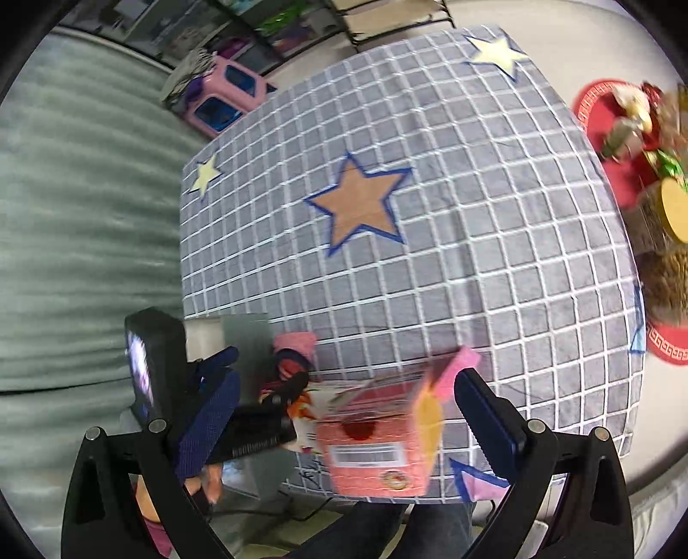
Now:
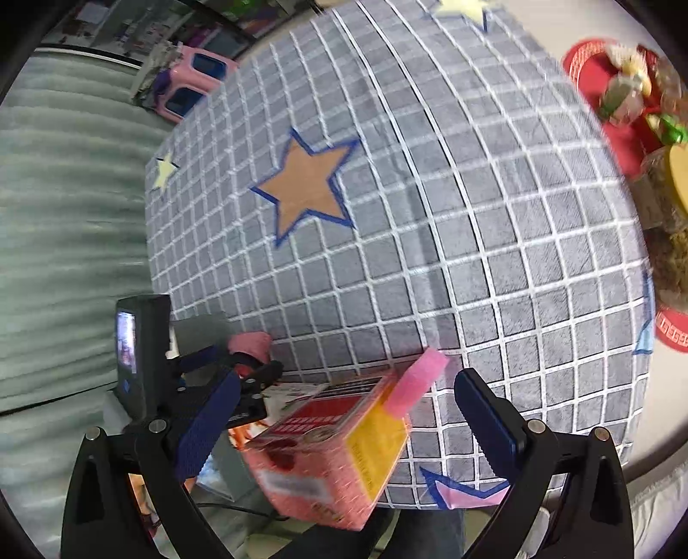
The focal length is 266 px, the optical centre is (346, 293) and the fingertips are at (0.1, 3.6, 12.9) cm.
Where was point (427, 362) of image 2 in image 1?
[462, 358]
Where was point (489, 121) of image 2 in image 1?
[516, 161]
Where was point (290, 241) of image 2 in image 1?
[342, 251]
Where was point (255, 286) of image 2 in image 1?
[303, 290]
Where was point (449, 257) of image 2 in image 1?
[483, 271]
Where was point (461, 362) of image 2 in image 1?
[490, 358]
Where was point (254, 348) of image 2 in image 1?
[301, 346]
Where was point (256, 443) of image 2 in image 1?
[329, 420]
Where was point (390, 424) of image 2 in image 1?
[428, 416]
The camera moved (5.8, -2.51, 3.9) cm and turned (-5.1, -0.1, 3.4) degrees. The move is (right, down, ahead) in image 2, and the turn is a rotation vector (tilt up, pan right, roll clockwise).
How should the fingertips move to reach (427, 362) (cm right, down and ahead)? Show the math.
Same point in image 1: (462, 358)
Lens distortion: too large to triangulate
Estimated depth: about 21.8 cm
Right of the camera: about 7.0 cm
Down from the camera: about 6.0 cm
Offset = (right, down, depth) - fingertips = (7.0, 6.0, 21.8) - (0.1, 3.6, 12.9) = (6.9, 2.4, 8.9) cm
Would closing now pinch that exact spot? no
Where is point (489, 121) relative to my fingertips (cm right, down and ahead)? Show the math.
Same point in image 1: (516, 161)
Lens distortion: too large to triangulate
Estimated depth: about 19.3 cm
Right of the camera: about 14.1 cm
Down from the camera: about -17.0 cm
Offset = (right, down, depth) - fingertips = (14.1, -17.0, 19.3) - (0.1, 3.6, 12.9) = (14.0, -20.6, 6.4) cm
Would closing now pinch that exact spot? no
